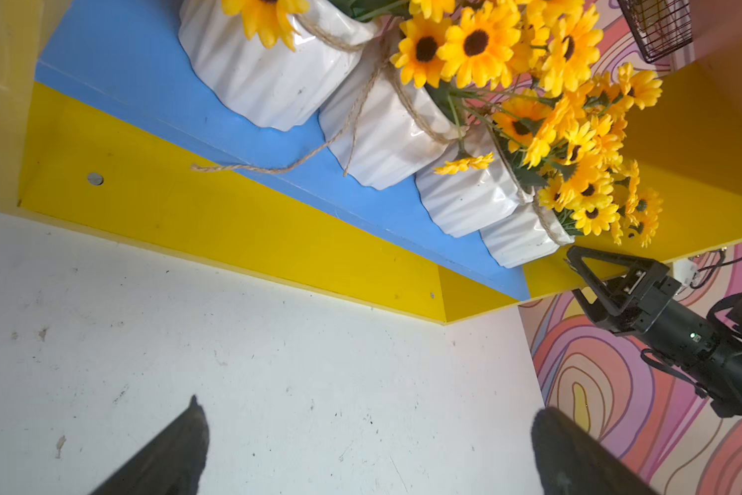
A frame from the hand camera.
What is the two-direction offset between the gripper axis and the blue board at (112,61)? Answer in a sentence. To face the blue board head-on, the hand should translate 4.6 inches left and 3.4 inches up.
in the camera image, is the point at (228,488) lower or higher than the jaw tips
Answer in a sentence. The point at (228,488) is lower in the camera image.
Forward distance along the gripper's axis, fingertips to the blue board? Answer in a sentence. For the fingertips to be even with the blue board, the arm must advance 4.3 inches.
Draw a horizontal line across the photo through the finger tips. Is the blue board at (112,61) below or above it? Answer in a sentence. The blue board at (112,61) appears above the finger tips in the photo.
